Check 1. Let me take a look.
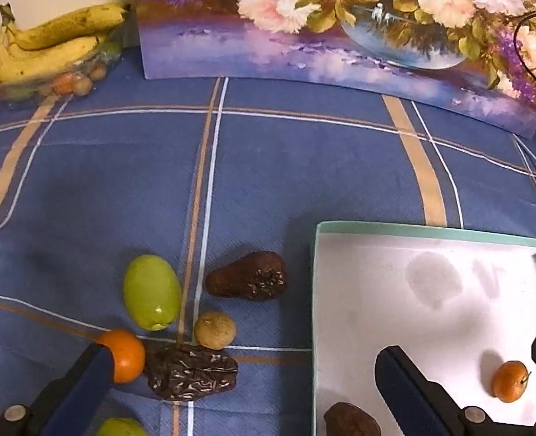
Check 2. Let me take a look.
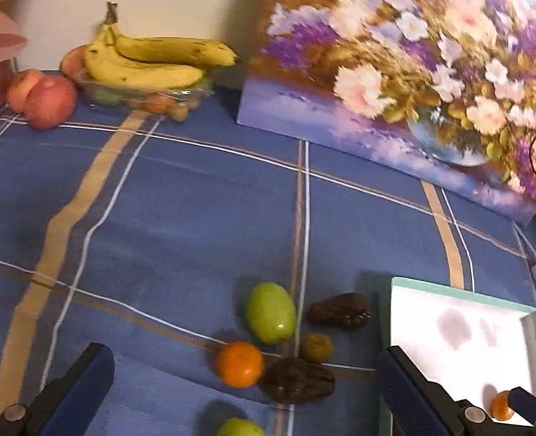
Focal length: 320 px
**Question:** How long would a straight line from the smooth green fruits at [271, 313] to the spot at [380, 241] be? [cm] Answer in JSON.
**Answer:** {"value_cm": 17.3}

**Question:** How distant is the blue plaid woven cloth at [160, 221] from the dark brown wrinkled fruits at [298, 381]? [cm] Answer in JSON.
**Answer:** {"value_cm": 18.9}

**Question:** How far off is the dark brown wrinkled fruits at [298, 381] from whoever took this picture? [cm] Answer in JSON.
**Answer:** {"value_cm": 20.3}

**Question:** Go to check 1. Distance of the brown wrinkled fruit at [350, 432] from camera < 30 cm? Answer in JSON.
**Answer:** {"value": true}

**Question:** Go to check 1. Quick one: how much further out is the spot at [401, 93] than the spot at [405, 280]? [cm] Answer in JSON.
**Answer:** {"value_cm": 12.1}

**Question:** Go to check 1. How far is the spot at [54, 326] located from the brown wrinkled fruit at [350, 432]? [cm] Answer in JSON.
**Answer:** {"value_cm": 21.8}

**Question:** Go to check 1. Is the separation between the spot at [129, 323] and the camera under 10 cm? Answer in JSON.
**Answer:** {"value": false}

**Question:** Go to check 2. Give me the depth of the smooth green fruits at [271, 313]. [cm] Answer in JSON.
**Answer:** {"value_cm": 22.7}

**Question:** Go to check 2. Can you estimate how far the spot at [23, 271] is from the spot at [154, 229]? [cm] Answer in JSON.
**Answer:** {"value_cm": 13.4}

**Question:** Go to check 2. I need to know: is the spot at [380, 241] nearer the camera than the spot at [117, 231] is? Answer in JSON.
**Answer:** {"value": false}

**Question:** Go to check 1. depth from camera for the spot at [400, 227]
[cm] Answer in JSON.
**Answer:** {"value_cm": 22.5}

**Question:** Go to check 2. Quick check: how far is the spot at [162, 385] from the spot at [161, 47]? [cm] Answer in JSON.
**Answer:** {"value_cm": 38.5}

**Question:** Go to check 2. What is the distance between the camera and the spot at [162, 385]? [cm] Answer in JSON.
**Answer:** {"value_cm": 19.9}

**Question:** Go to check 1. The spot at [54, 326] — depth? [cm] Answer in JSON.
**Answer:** {"value_cm": 18.4}

